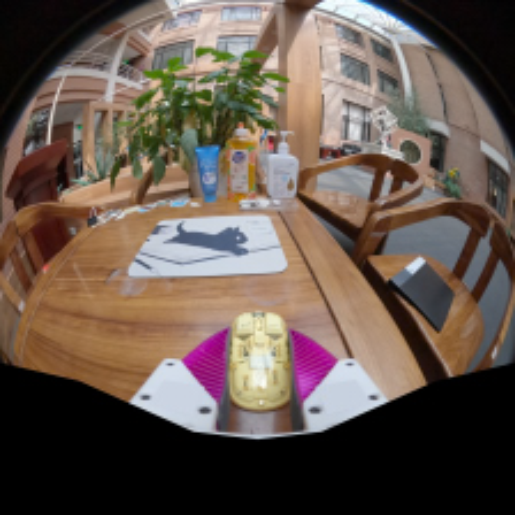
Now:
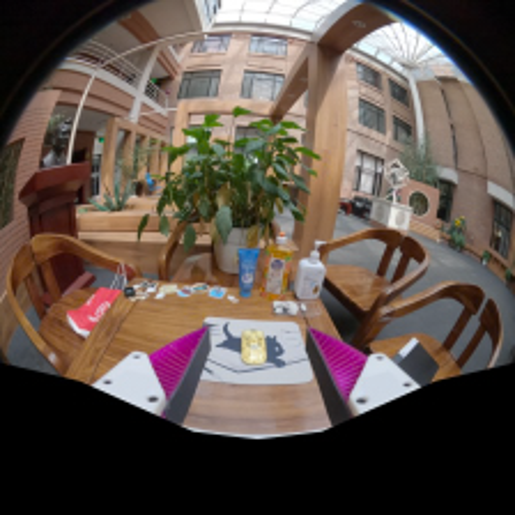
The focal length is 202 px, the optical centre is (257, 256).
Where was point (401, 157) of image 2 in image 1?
[388, 106]
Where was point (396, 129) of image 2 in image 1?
[382, 82]
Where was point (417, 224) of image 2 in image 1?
hidden
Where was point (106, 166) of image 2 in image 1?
[87, 147]
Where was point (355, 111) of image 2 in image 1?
[337, 65]
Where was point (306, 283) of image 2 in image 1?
[278, 178]
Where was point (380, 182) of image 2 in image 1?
[369, 131]
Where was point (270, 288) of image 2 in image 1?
[235, 186]
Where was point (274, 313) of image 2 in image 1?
[240, 209]
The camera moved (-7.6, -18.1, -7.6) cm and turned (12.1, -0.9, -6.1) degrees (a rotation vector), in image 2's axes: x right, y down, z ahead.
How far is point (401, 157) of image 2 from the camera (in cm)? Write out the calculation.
Same point in image 1: (388, 106)
Lens distortion: too large to triangulate
Depth ≈ 614.7 cm
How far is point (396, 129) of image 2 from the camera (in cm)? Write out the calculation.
Same point in image 1: (382, 82)
Lens distortion: too large to triangulate
Depth ≈ 562.6 cm
